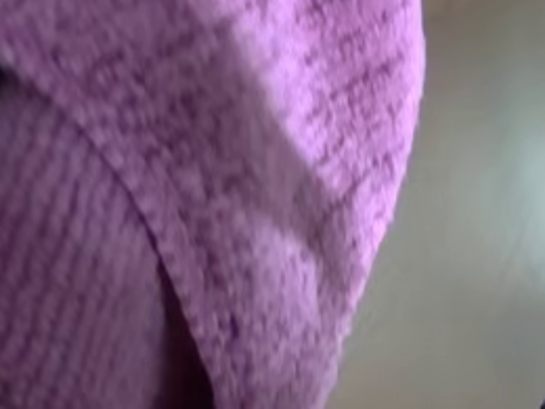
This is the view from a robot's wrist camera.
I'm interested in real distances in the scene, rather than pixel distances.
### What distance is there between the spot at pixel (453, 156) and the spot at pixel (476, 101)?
5.3 cm

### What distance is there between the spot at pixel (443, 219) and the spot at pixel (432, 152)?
3.3 cm

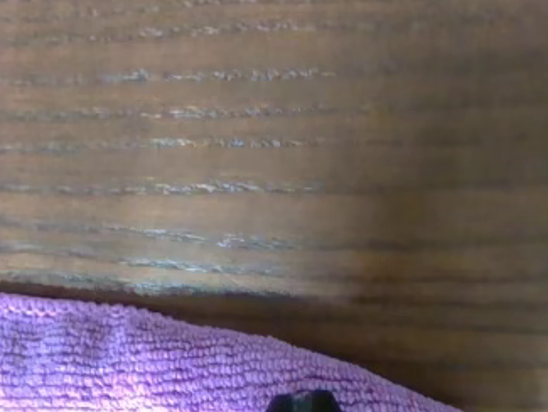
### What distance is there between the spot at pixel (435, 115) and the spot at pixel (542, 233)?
3.1 cm

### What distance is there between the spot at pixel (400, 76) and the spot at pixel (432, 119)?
1.1 cm

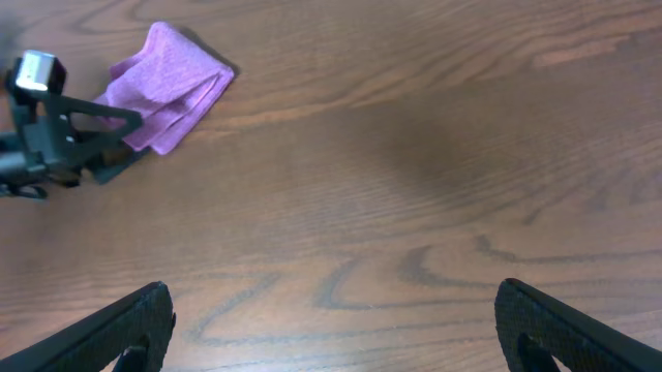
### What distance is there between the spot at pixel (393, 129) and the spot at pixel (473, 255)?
16.2 cm

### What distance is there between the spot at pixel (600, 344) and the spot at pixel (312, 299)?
30.1 cm

